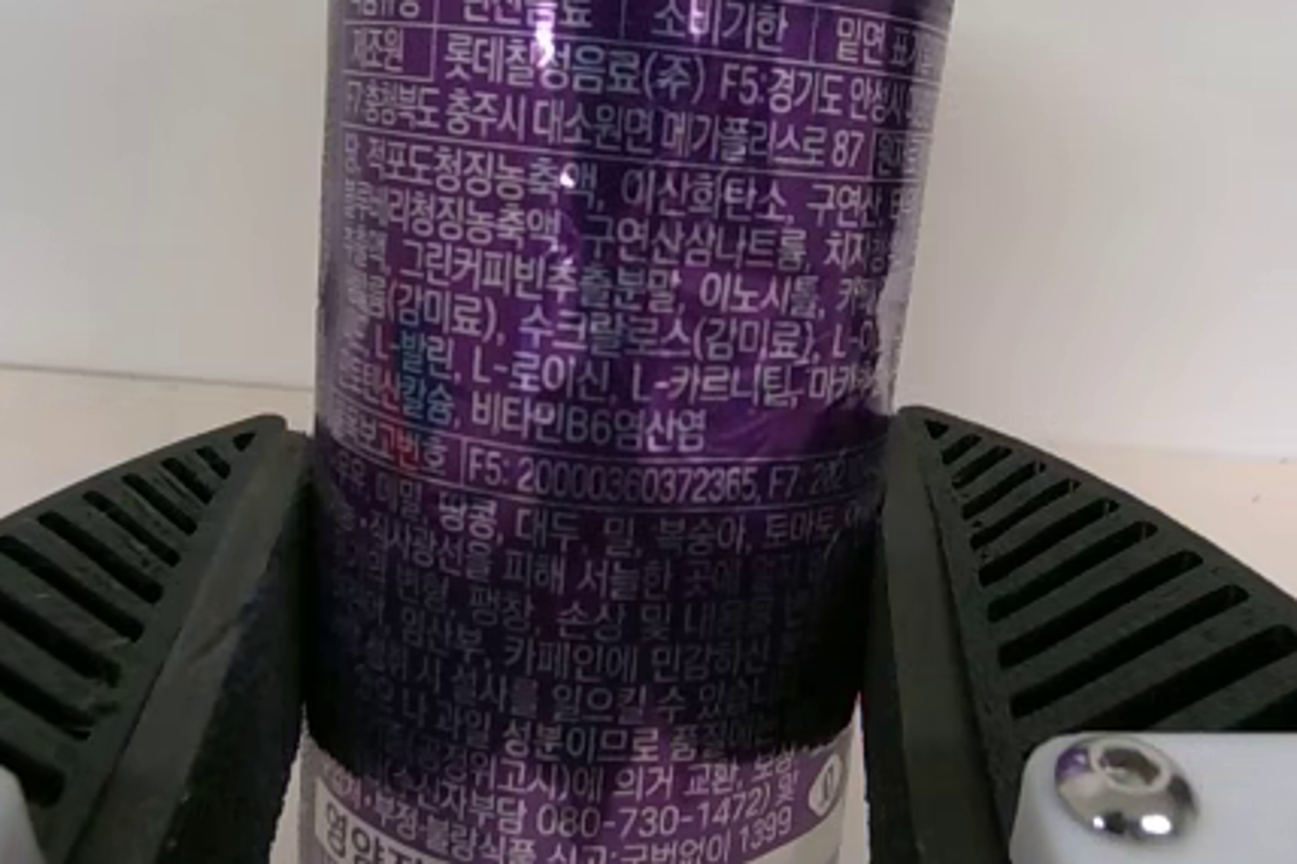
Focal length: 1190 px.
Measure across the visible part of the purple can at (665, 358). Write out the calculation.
Real size ≈ 5.0 cm
Endpoints: (319, 346), (895, 367)
Size in pixels = √((895 − 319)² + (367 − 346)²) = 576 px
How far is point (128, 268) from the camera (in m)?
0.228
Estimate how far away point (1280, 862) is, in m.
0.060
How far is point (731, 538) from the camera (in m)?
0.095
